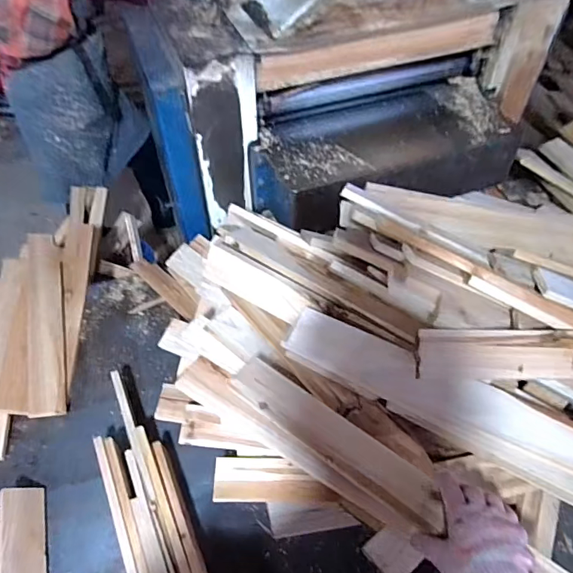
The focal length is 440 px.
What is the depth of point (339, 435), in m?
0.620
